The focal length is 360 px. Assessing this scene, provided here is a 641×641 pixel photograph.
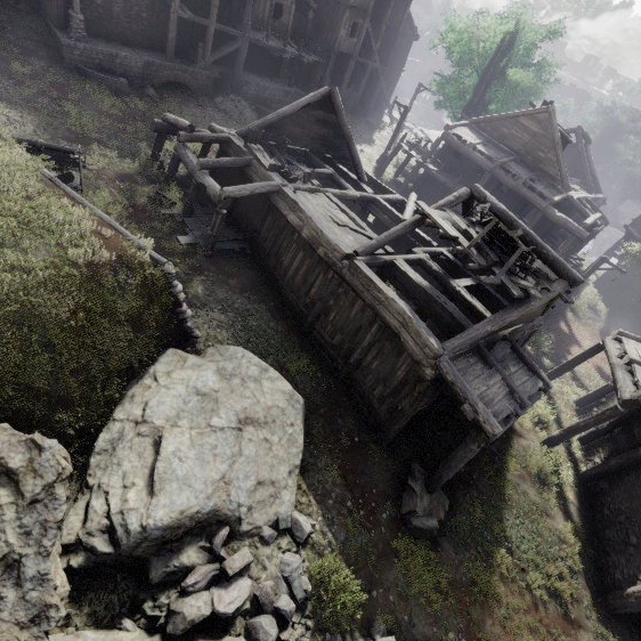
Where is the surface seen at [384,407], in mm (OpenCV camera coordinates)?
(2107, 2915, 12146)

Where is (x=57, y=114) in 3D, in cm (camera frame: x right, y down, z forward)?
(-1236, -962, 1679)

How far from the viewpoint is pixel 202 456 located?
8.24 m

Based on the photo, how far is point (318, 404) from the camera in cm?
1222

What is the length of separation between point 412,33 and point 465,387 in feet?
132

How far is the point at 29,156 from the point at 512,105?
40.1 m

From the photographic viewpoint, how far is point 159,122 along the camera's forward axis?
16.7 meters

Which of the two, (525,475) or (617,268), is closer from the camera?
(525,475)

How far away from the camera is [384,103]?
4085 cm

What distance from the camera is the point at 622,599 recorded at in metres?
11.4

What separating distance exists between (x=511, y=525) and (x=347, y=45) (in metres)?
34.7

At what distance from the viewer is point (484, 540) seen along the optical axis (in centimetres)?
1145

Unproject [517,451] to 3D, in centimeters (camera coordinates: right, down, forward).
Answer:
(777, 521, 1475)

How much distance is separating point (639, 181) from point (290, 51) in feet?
204

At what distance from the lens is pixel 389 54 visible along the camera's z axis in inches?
1341

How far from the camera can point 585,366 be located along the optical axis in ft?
74.9

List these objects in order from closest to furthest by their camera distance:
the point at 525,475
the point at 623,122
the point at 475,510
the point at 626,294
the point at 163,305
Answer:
the point at 163,305 → the point at 475,510 → the point at 525,475 → the point at 626,294 → the point at 623,122

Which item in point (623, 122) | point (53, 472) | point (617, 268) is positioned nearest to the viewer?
point (53, 472)

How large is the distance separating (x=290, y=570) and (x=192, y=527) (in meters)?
2.49

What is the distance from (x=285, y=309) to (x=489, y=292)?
28.4 ft

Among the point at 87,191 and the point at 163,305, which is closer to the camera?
the point at 163,305

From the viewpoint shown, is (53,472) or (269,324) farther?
(269,324)

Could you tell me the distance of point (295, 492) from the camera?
9.55m
